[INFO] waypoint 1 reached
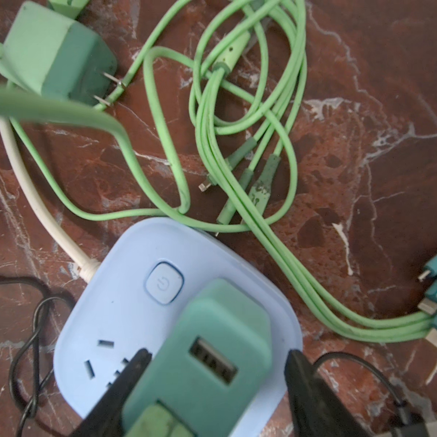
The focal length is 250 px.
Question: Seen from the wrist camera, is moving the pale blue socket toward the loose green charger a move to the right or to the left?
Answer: left

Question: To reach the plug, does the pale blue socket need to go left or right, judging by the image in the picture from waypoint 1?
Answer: right

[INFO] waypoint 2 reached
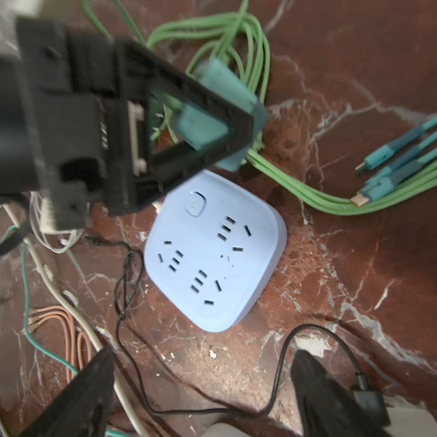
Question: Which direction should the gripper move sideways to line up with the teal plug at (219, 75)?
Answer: right

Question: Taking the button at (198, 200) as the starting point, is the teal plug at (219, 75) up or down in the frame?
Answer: up

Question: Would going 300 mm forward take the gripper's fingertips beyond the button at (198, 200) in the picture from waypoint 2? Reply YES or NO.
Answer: YES

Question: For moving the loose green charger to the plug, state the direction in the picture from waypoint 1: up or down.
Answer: down

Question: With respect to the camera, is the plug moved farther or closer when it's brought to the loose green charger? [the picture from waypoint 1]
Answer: farther

